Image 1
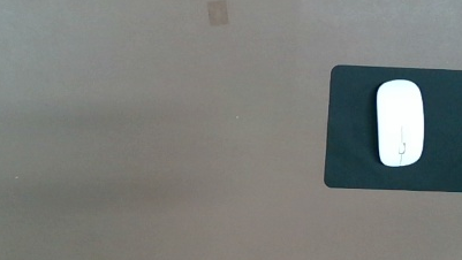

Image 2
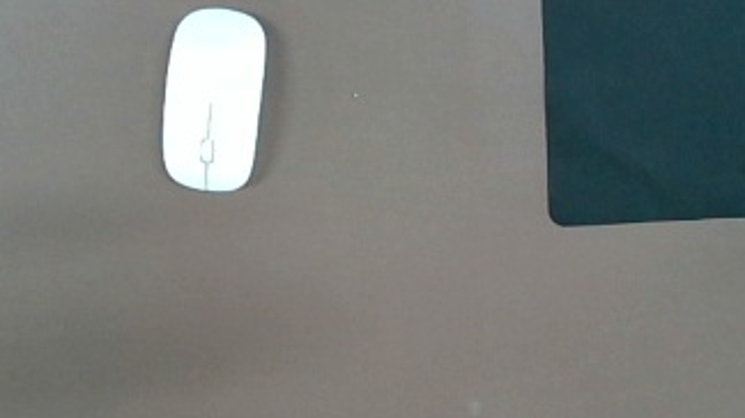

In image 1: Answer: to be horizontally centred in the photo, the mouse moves left.
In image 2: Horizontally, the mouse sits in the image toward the left.
